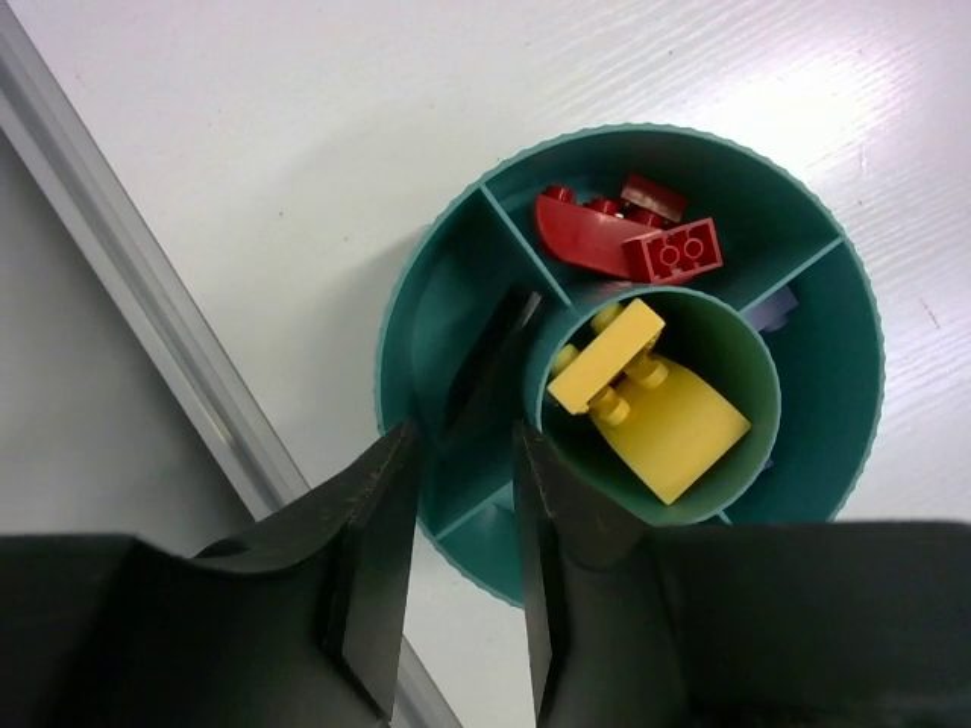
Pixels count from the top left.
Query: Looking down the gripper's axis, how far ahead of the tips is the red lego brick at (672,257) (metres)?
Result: ~0.07 metres
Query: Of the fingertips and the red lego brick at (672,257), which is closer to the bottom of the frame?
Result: the fingertips
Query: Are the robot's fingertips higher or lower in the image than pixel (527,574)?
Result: higher
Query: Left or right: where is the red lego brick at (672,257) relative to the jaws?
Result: right
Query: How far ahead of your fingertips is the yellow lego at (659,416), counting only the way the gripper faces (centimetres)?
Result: ~1 centimetre
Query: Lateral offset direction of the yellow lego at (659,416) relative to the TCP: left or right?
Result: right
